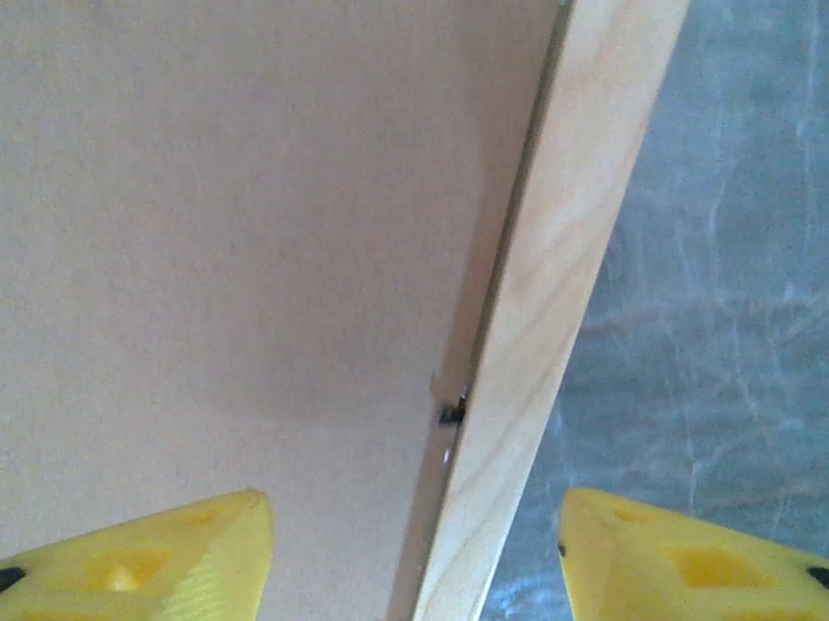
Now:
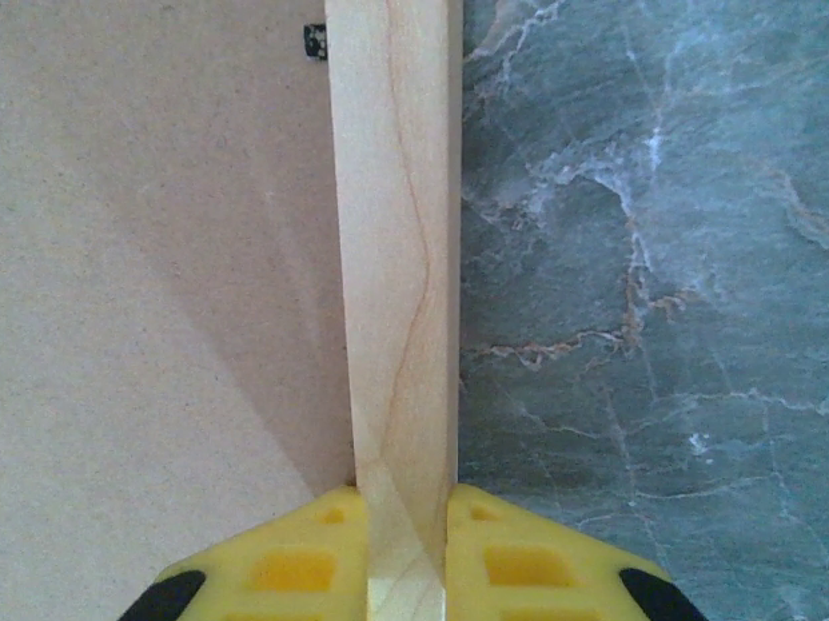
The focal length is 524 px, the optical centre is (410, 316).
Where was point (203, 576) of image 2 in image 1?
on the gripper
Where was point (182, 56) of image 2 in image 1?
out of view
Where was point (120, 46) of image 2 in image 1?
out of view
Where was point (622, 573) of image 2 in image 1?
on the gripper
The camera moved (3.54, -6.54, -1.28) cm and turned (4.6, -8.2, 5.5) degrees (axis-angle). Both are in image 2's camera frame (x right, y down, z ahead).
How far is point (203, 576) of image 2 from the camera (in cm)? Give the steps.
In image 1: it moves with the camera, so can't triangulate
Depth by eye ≈ 6.3 cm
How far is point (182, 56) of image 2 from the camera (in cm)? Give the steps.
In image 1: out of view, so can't triangulate
Depth by eye ≈ 8.3 cm
